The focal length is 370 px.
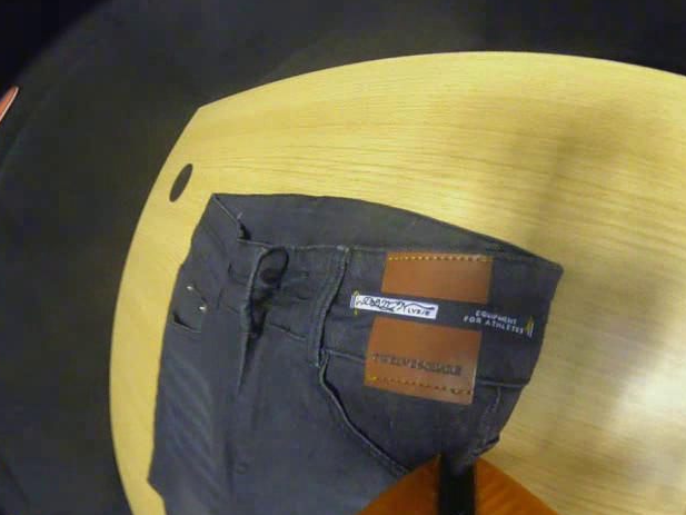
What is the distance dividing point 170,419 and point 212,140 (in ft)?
1.145

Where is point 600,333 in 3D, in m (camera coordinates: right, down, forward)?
(0.101, 0.032, 0.111)

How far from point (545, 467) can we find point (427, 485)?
0.056 m

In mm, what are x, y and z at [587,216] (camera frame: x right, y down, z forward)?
(104, -25, 130)

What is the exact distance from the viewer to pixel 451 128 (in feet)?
0.628

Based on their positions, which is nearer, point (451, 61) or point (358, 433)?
point (358, 433)

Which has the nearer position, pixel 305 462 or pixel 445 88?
pixel 305 462

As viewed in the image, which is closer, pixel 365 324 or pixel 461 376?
pixel 461 376

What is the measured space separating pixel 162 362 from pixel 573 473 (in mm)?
367

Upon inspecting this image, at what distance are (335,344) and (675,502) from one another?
0.183 m

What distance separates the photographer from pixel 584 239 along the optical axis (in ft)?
0.419

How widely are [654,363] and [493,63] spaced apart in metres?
0.221

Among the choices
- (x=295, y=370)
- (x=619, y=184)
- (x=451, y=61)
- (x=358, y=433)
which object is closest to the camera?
(x=619, y=184)

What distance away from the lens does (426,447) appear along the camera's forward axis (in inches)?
5.16

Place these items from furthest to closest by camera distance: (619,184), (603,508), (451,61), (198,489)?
(198,489) > (451,61) > (619,184) > (603,508)

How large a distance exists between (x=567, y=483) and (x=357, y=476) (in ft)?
0.332

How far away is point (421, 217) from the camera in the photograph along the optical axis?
7.08 inches

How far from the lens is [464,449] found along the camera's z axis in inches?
4.71

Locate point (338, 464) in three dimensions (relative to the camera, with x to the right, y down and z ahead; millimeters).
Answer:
(-10, 117, 155)

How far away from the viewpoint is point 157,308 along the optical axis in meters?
0.366

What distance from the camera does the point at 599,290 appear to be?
0.117 metres

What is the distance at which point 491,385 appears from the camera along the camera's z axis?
0.123m

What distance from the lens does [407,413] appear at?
14.0 cm
